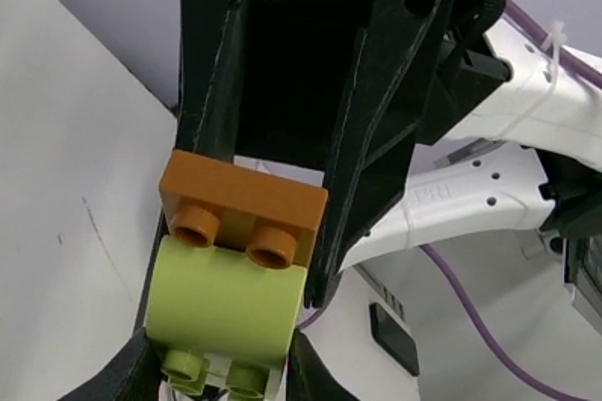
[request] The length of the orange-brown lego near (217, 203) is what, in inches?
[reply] about 1.2 inches
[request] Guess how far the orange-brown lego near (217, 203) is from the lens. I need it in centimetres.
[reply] about 10.9 centimetres
